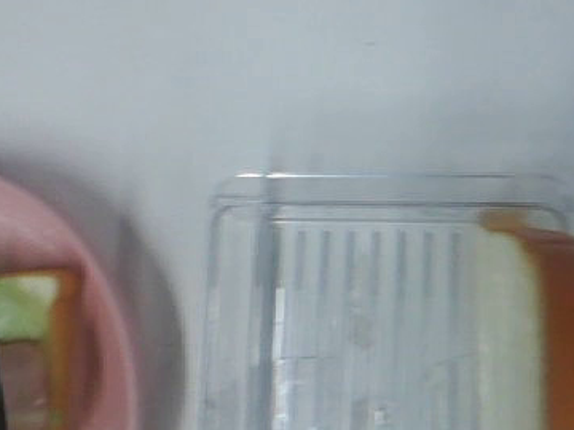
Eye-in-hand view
Input: How far is the point at (534, 394) away from the point at (573, 422), in inches?
Output: around 0.5 inches
Input: The point at (104, 37): less than 10 inches from camera? (yes/no)
Output: no
Input: What is the distance between the camera and the bread slice @ (546, 384), in inches?
Output: around 8.0 inches
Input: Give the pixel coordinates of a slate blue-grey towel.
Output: This image doesn't seem to have a slate blue-grey towel in it.
